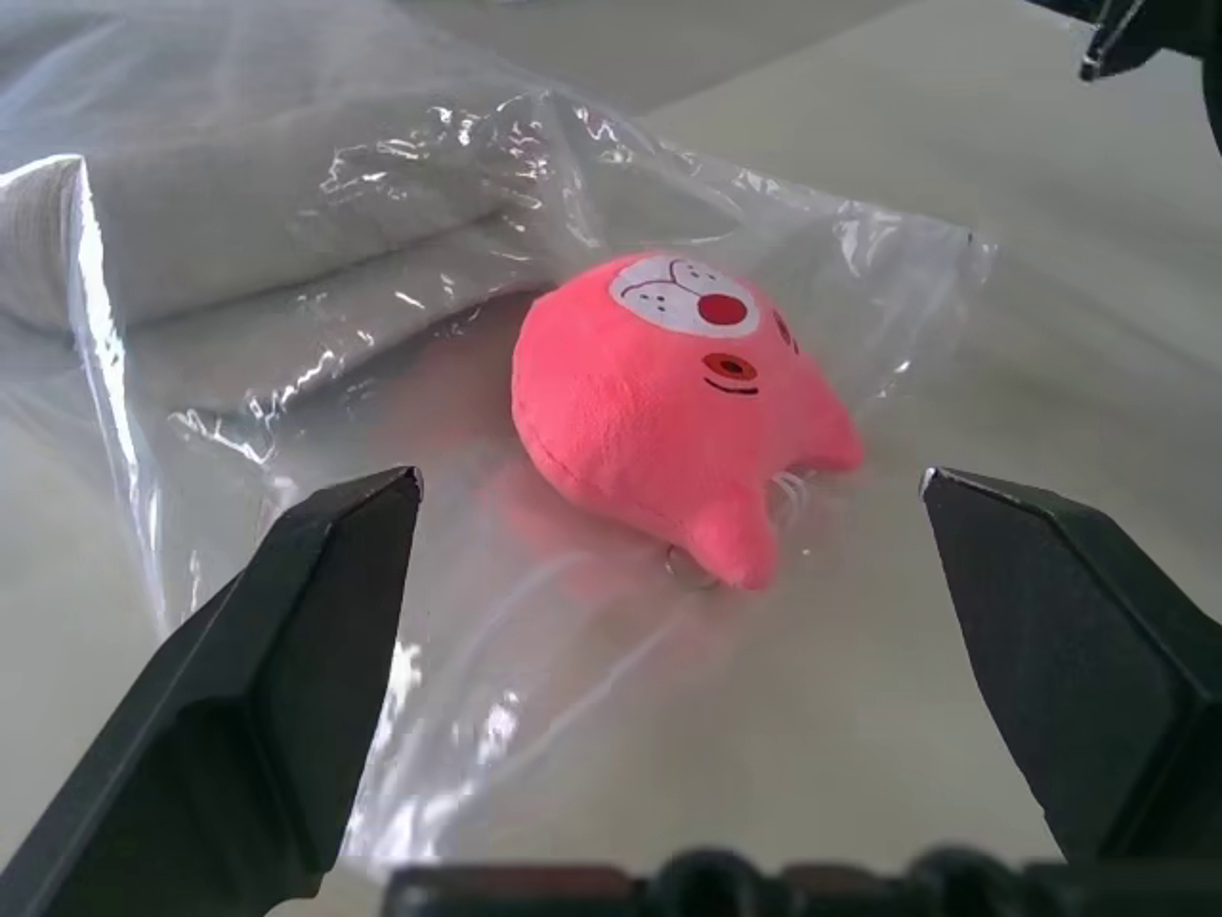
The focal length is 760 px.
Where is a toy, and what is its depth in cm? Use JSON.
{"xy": [671, 413], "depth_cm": 16.9}
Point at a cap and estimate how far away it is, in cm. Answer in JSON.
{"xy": [231, 211], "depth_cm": 19.1}
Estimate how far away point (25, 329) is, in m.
0.184
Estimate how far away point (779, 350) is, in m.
0.190
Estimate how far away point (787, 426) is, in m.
0.186
